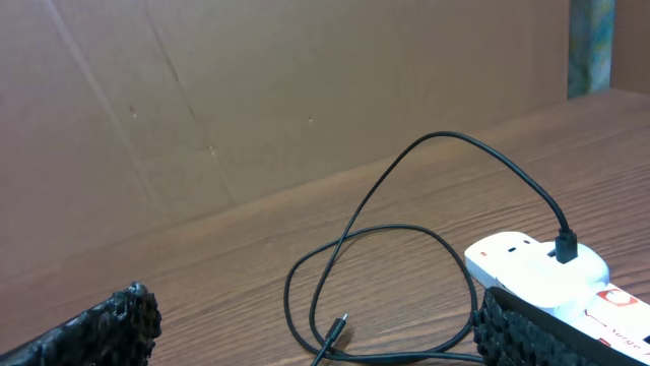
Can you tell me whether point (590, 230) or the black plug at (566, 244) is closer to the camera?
the black plug at (566, 244)

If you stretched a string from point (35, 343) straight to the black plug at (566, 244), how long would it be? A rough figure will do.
11 inches

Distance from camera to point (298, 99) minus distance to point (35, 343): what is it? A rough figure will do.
Roughly 21 inches farther from the camera.

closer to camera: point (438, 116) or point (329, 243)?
The nearer one is point (329, 243).

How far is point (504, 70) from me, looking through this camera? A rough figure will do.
24 inches.

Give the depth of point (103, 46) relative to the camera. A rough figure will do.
Point (103, 46) sits about 21 inches away.

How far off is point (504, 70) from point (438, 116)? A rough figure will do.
Best guess: 6 inches.

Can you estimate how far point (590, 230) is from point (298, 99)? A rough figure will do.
My estimate is 18 inches.

